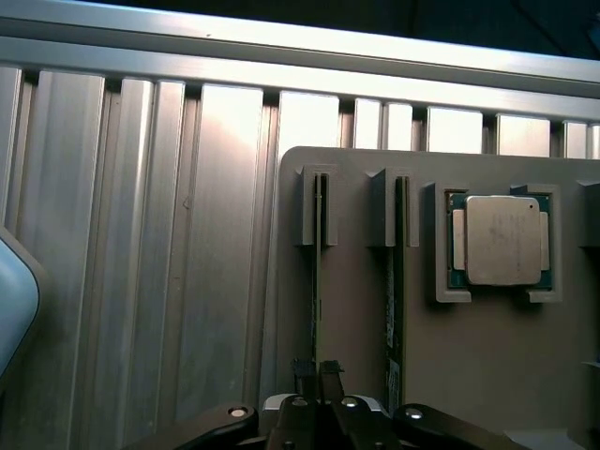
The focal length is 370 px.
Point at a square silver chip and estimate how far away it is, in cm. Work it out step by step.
Position in the image: (502, 232)
Opposite edges: (503, 196), (503, 285)
Size in pixels = 285 - 196 = 89 px
Actual size: about 4.2 cm
Distance from the camera = focal length * actual size / size in pixels = 370 * 4.2 / 89 = 17.5 cm
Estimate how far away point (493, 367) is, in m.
0.184
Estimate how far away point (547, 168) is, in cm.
19.5
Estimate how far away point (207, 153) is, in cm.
18.7
